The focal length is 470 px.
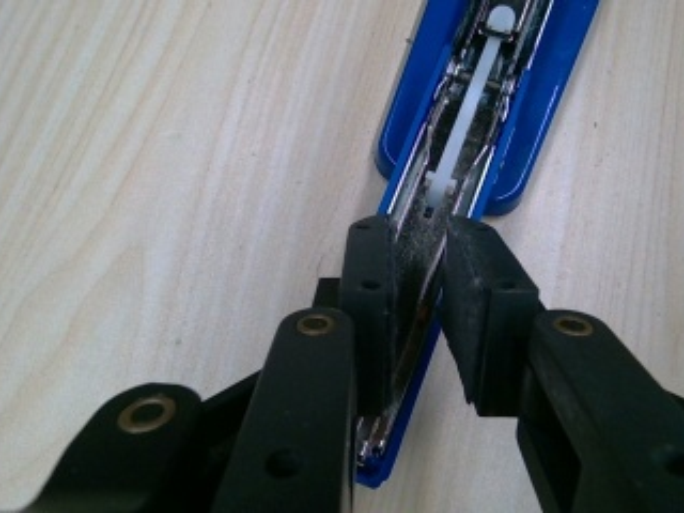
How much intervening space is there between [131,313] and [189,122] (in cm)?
6.6

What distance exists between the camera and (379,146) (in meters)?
0.146

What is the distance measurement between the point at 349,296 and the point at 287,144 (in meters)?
0.093

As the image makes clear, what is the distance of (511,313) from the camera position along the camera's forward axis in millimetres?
76

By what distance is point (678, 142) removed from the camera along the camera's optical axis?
0.148 meters

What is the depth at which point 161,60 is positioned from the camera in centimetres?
17.2

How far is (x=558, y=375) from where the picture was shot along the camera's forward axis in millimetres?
63

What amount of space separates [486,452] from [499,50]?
0.114m

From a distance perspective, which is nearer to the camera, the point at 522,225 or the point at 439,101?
the point at 439,101

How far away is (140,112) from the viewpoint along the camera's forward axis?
16.7 centimetres

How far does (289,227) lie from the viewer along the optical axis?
0.498 ft

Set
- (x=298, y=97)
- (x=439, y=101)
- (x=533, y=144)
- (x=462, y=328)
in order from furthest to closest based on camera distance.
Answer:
(x=298, y=97), (x=533, y=144), (x=439, y=101), (x=462, y=328)

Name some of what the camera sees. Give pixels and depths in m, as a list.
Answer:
- stapler (548, 97): 0.143 m

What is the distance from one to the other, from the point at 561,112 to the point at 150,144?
14.1 cm

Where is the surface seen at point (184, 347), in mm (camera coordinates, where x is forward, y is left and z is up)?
(145, 47, -27)

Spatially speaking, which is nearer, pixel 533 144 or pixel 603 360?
pixel 603 360

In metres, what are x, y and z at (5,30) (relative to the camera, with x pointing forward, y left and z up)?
(0.181, 0.122, 0.082)

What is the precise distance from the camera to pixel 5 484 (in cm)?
14.0
